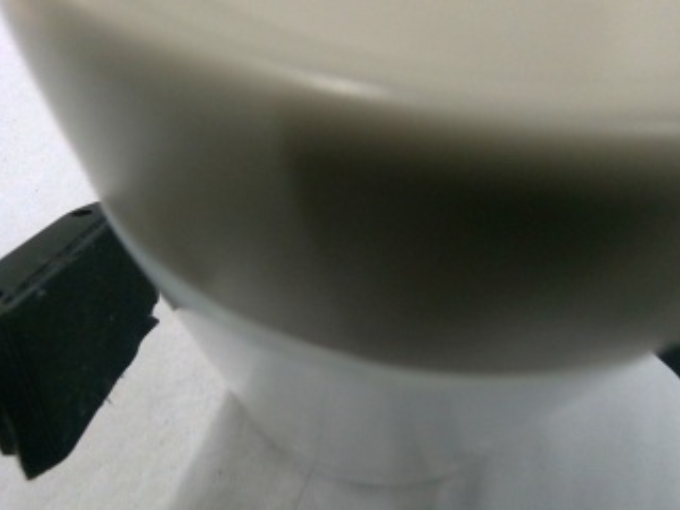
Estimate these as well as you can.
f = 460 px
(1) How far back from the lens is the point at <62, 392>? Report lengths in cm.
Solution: It's 6.4 cm away.
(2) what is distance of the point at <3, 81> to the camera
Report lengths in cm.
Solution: Estimated at 19.9 cm.
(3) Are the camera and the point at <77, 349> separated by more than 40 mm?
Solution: yes
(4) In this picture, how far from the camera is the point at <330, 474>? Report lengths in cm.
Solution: Somewhere near 9.9 cm.
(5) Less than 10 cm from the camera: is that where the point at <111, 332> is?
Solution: yes
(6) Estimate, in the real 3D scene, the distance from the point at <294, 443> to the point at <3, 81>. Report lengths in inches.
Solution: roughly 7.8 in
